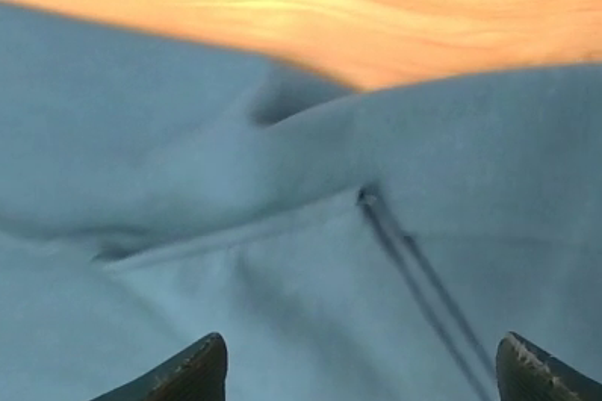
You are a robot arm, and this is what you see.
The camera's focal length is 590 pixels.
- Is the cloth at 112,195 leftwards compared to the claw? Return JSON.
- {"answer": true}
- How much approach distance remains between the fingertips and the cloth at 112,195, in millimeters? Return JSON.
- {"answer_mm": 88}
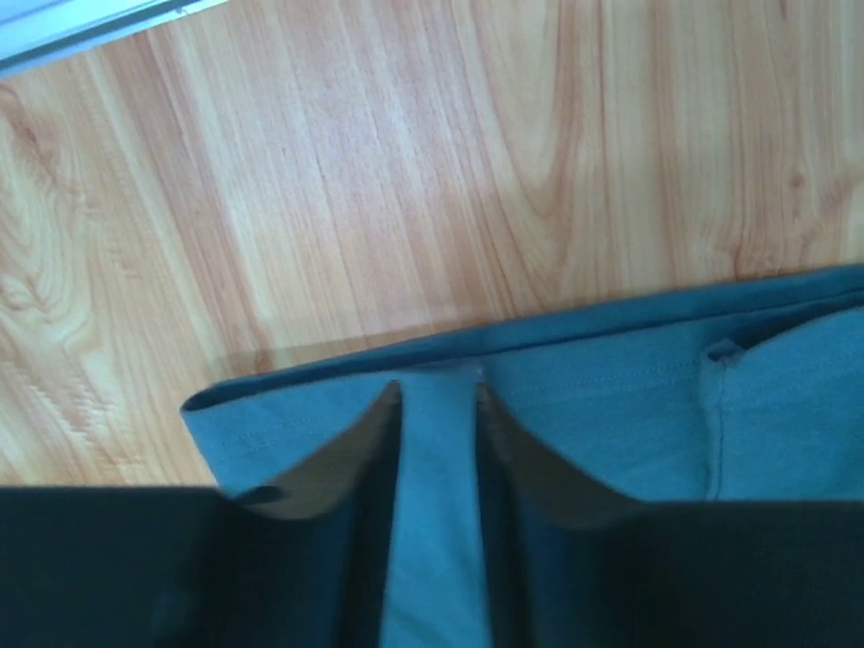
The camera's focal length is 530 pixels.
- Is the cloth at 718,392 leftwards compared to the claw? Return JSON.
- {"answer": false}
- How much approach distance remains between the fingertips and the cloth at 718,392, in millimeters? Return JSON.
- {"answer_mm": 14}
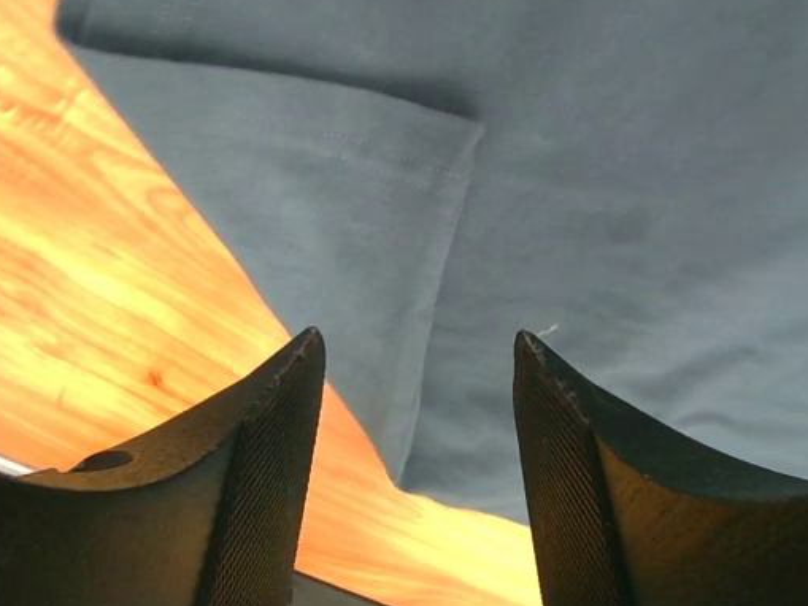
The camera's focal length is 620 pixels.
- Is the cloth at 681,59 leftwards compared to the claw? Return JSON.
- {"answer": false}
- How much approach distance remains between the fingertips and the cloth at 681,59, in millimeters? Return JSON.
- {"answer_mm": 70}
